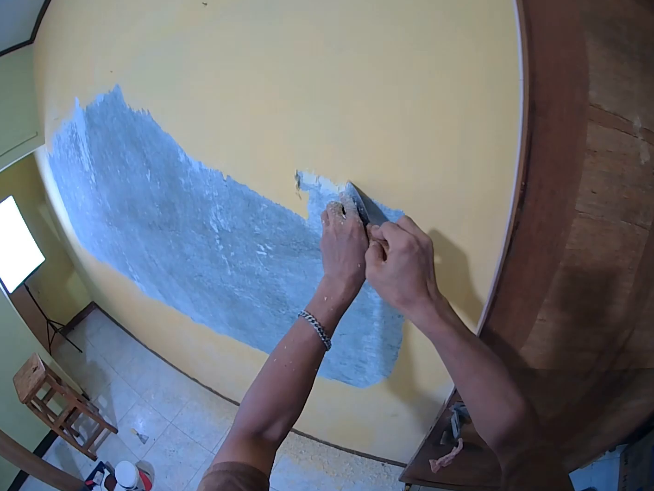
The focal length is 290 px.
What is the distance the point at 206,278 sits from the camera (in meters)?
0.824

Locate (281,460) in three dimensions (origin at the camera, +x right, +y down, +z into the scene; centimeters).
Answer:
(-26.2, 125.3, 130.2)

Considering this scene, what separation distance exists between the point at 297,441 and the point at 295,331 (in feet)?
4.988

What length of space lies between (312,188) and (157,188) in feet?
1.670

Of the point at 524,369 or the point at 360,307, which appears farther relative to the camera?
the point at 360,307

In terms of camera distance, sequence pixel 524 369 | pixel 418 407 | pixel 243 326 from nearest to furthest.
pixel 524 369 < pixel 418 407 < pixel 243 326

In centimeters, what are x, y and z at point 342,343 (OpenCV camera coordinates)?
(4.0, 25.1, 70.5)

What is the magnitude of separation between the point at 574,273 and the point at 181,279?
1072 millimetres

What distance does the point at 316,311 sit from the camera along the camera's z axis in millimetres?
363

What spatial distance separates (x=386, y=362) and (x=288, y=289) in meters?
0.311

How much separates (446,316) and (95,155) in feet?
4.079

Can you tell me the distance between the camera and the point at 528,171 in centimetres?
24.4

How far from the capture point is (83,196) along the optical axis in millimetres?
1074

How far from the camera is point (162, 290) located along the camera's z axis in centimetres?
106.3

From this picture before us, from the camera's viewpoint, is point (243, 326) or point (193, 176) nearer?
point (193, 176)

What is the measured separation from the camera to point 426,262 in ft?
1.007

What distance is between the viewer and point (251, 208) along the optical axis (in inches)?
22.95

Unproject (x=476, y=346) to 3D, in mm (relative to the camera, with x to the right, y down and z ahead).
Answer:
(172, 116, 280)

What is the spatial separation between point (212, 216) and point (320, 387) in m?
0.679

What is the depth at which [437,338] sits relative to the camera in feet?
0.956

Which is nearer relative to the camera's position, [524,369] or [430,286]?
[430,286]

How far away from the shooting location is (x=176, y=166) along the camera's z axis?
0.619 metres

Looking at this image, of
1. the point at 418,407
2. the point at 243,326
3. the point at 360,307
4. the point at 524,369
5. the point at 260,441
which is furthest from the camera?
the point at 243,326
